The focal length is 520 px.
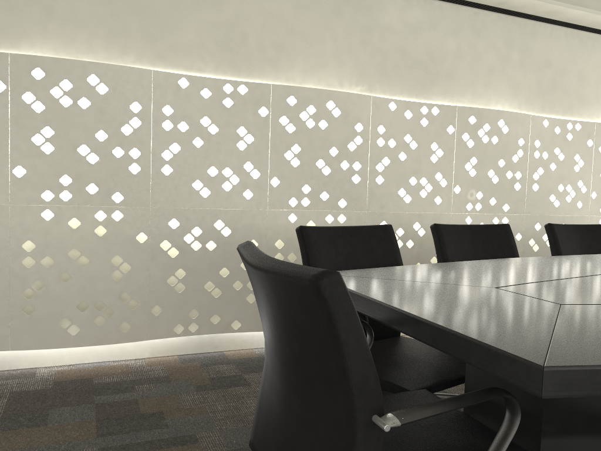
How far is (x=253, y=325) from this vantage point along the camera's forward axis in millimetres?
2761

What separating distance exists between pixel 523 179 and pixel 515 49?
0.84m

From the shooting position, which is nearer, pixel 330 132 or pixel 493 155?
pixel 330 132

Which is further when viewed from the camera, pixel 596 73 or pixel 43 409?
pixel 596 73

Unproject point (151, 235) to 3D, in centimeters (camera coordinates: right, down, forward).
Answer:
(-72, 5, 252)

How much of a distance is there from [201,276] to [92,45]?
3.95 ft

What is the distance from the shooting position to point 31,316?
92.0 inches

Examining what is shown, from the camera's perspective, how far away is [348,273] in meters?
1.33

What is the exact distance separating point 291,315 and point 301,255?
2.55 ft

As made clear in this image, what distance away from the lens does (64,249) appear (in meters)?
2.38

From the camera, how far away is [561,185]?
3.61 m

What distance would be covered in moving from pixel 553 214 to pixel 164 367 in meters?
2.66

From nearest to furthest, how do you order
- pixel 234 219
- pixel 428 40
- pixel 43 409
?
pixel 43 409 → pixel 234 219 → pixel 428 40

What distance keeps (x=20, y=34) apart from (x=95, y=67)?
338mm

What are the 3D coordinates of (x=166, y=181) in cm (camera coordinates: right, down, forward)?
(-65, -21, 252)

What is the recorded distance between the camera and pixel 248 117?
2.66m

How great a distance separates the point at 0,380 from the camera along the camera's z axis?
2.25m

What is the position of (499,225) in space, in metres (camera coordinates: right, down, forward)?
(0.83, 0.00, 2.17)

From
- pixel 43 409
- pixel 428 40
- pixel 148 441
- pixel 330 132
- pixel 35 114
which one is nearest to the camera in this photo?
pixel 148 441

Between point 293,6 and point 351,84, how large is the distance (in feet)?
1.71

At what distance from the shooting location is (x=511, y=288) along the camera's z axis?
47.1 inches

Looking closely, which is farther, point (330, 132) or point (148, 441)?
point (330, 132)

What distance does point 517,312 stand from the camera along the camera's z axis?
37.5 inches
